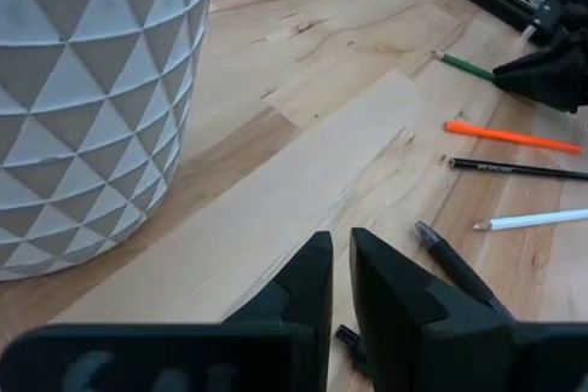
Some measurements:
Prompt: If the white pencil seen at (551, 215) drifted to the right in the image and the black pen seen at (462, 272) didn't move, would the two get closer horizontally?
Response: No.

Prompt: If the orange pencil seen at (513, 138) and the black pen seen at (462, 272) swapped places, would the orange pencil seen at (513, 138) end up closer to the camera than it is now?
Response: Yes.

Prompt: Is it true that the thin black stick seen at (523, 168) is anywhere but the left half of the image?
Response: Yes.

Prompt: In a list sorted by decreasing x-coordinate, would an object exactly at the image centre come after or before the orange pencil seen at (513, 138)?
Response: After.

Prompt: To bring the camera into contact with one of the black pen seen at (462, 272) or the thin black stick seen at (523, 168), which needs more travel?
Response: The thin black stick.

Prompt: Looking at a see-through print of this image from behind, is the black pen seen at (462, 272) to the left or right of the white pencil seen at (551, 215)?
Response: Right.

